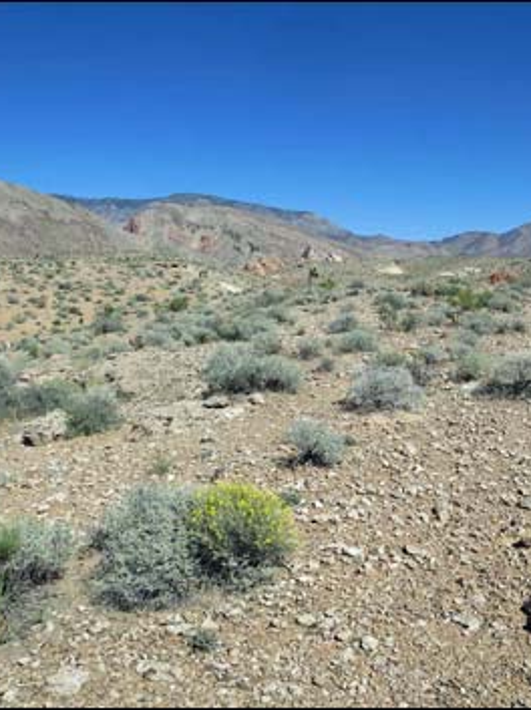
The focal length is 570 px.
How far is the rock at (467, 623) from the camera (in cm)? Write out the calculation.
Edge pixels: (458, 612), (478, 630)
True span ~ 20.1 cm
Span in pixels = sqrt((478 - 458)**2 + (630 - 612)**2) = 27 px
Distance from the camera = focal length * true span / span in pixels = 570 * 20.1 / 27 = 424.3 cm
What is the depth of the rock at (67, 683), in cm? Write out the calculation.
Edge pixels: (47, 680), (88, 680)
True span ~ 25.8 cm
Span in pixels = 88 - 47 = 41 px
Distance from the camera = focal length * true span / span in pixels = 570 * 25.8 / 41 = 358.7 cm
